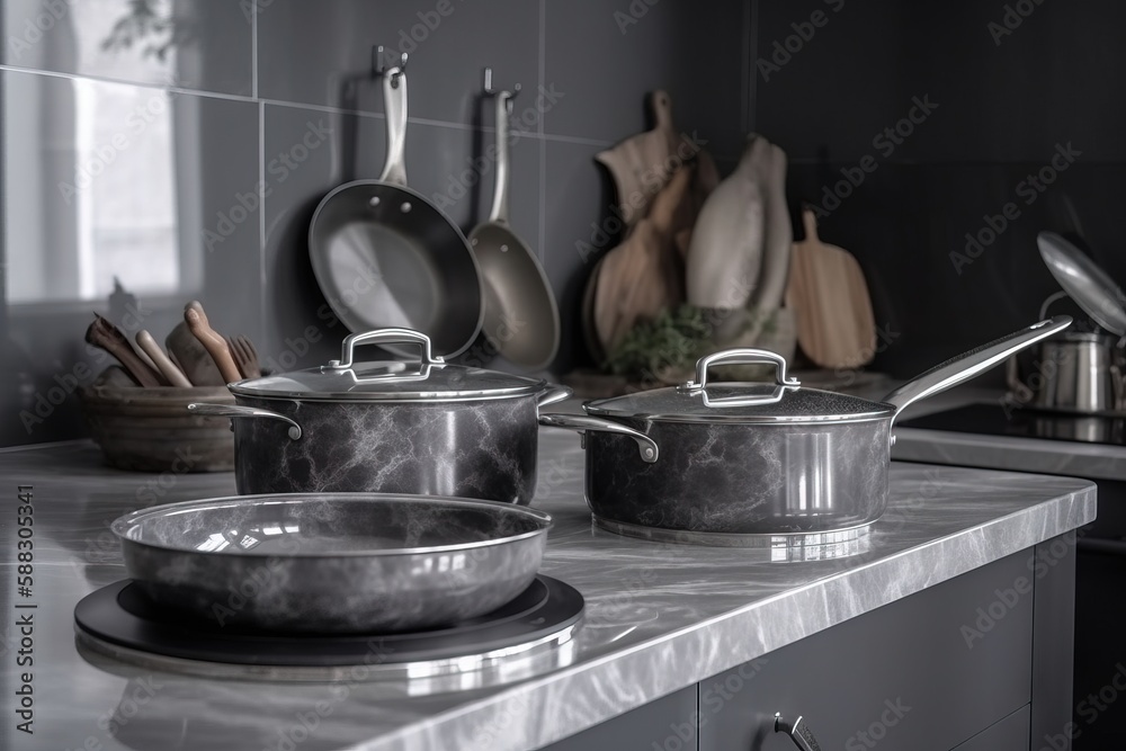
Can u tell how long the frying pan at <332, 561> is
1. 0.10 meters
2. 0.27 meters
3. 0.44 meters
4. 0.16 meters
2
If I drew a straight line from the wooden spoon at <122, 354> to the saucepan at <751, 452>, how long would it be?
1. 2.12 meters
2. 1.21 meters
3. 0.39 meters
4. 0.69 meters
4
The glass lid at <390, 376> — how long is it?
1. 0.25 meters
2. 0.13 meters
1
